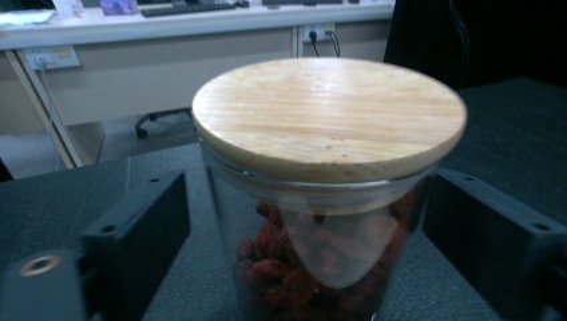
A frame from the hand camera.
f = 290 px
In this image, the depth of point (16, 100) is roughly 49.8 inches.
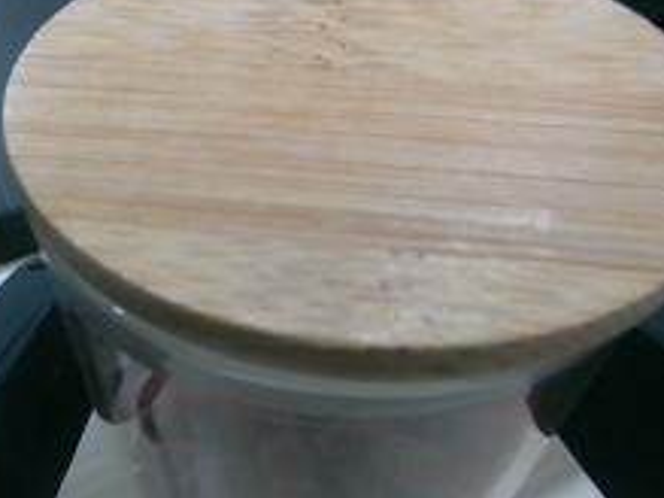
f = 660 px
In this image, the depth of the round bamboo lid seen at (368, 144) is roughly 2.5 inches.
